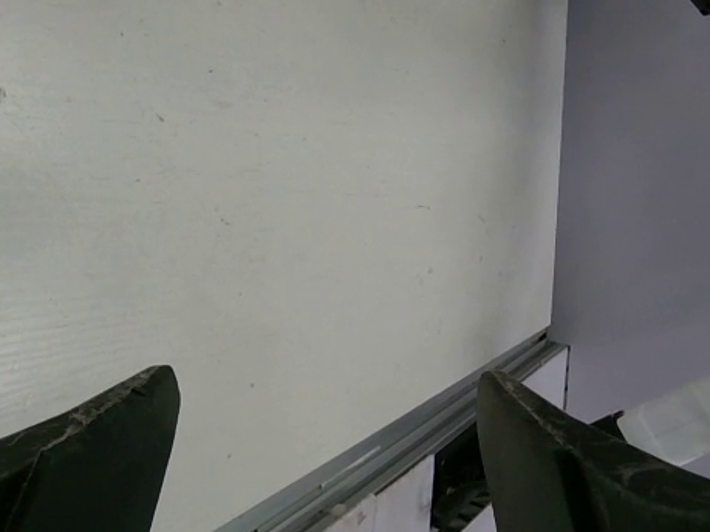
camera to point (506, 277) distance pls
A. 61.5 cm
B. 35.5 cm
A
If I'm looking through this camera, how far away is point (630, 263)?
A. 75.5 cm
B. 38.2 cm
A
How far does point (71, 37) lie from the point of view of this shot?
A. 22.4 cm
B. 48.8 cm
A
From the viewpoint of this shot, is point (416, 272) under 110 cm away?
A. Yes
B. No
A
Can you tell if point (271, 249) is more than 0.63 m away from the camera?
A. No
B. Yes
A
